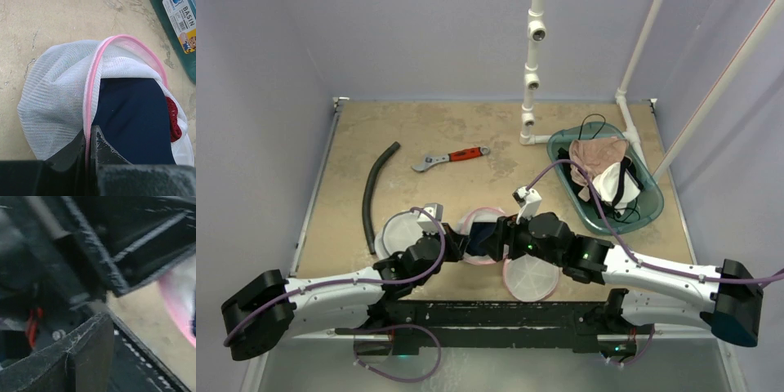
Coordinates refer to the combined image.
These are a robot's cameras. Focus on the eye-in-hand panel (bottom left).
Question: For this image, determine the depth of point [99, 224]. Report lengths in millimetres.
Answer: ~211 mm

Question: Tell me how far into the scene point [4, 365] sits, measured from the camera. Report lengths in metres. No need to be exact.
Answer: ~0.50 m

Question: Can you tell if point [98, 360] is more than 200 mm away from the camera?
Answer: No

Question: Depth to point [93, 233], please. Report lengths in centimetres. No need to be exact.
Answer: ~20 cm

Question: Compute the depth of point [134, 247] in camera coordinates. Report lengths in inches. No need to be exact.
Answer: ~8 in

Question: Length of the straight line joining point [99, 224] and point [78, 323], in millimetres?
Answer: ~220 mm

